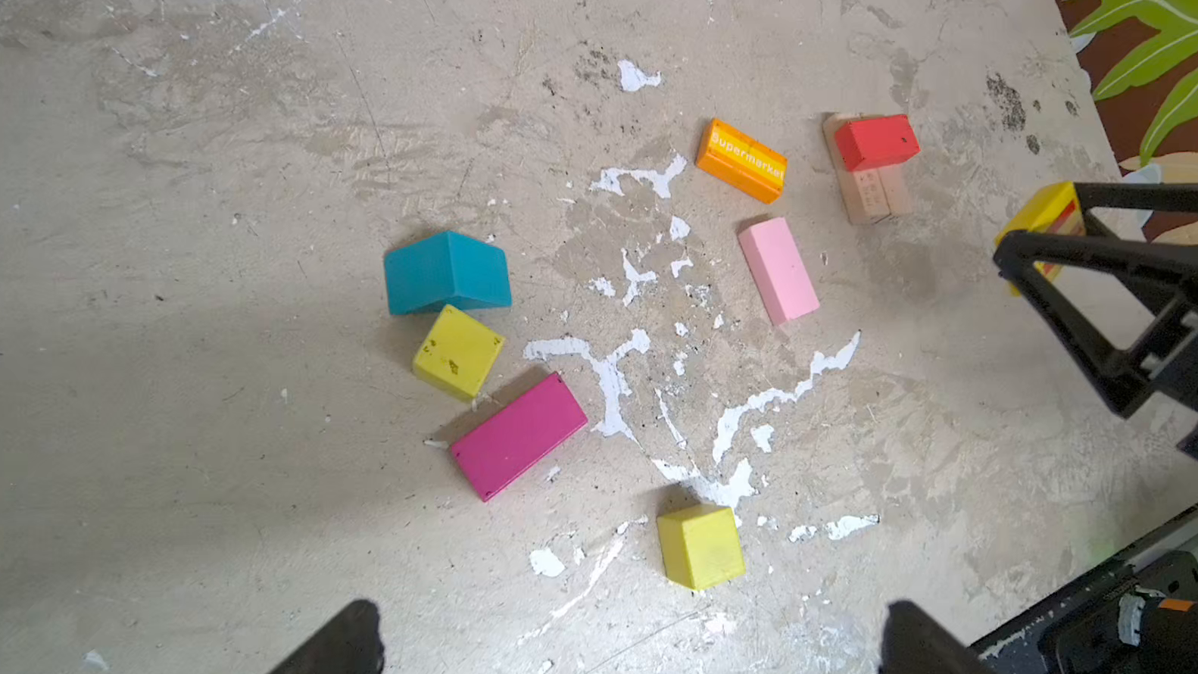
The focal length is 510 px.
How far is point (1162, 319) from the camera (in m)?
0.188
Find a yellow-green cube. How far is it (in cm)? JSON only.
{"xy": [702, 556], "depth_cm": 24.4}
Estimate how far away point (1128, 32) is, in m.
0.569
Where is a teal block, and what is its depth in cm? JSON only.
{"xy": [449, 269], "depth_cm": 23.1}
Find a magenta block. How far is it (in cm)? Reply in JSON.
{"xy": [540, 420], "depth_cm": 24.5}
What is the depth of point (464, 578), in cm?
23.3
